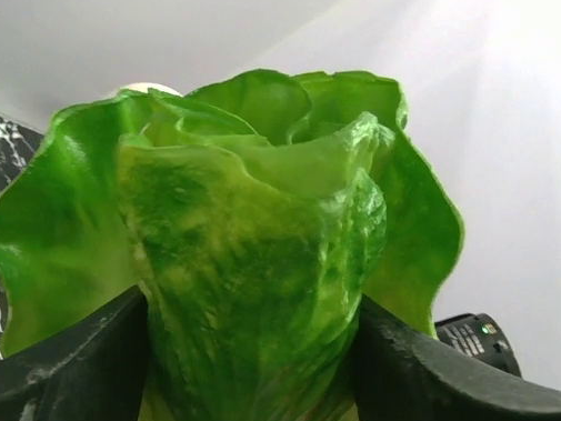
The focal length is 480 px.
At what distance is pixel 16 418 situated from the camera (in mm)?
63

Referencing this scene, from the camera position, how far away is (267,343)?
4.06 inches

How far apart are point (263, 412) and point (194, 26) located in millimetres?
808

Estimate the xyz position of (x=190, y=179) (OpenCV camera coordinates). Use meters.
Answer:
(-0.019, -0.007, 0.103)

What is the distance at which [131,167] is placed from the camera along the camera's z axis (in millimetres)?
107

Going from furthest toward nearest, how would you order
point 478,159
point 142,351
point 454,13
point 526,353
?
point 454,13 → point 478,159 → point 526,353 → point 142,351

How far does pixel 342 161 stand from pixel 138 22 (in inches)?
29.15

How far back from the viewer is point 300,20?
94.3 centimetres

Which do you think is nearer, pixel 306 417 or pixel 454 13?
pixel 306 417

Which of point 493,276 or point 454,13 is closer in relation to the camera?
point 493,276

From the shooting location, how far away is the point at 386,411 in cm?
10.1

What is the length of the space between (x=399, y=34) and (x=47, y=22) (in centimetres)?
58.5

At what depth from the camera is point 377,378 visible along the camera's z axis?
107mm

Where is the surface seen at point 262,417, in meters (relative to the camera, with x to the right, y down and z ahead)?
(-0.004, 0.047, 0.107)

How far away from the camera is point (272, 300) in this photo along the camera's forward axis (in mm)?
102

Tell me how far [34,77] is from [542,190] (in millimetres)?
810

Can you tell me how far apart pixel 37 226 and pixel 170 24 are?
0.731 m

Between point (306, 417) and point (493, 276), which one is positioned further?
point (493, 276)

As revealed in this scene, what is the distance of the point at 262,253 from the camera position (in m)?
0.101

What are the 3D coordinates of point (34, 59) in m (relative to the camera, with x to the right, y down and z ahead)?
(-0.367, -0.225, 0.707)

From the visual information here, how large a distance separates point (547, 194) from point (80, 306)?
791 millimetres

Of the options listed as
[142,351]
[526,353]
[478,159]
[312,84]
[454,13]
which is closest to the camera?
[142,351]

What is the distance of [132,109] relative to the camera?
0.453 ft
